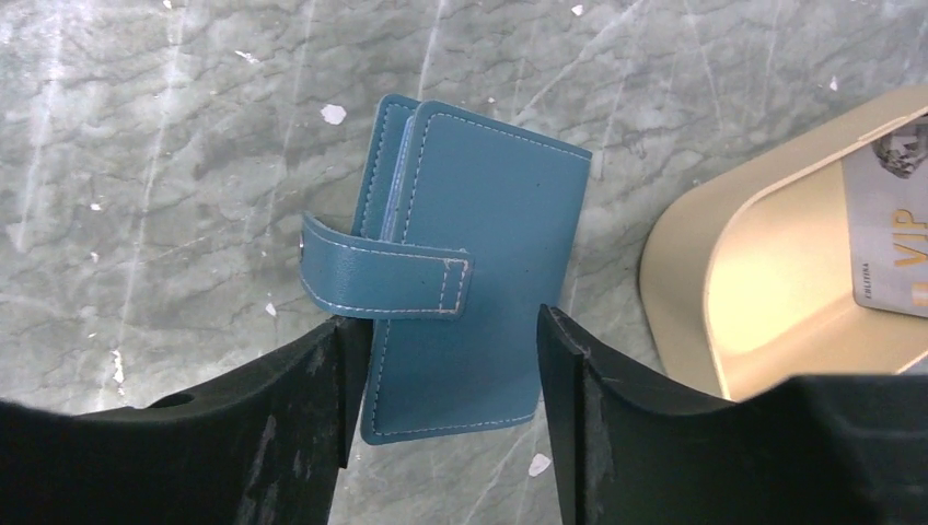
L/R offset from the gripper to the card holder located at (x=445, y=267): 0.2 centimeters left
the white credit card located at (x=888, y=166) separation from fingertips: 20.2 centimeters
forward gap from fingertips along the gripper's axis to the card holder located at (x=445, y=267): 0.8 centimeters
